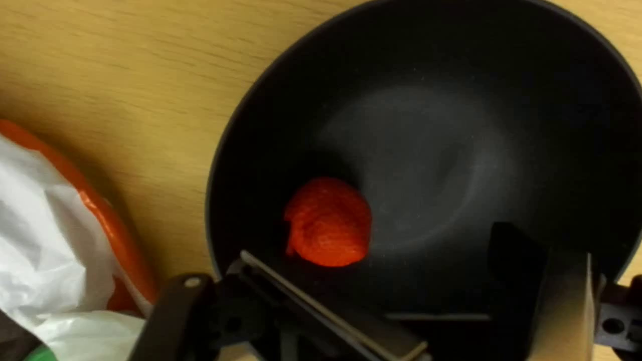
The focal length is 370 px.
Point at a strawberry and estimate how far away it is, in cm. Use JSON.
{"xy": [328, 216], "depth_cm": 16.1}
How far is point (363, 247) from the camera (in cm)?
16.7
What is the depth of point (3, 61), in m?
0.17
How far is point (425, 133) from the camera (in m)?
0.19
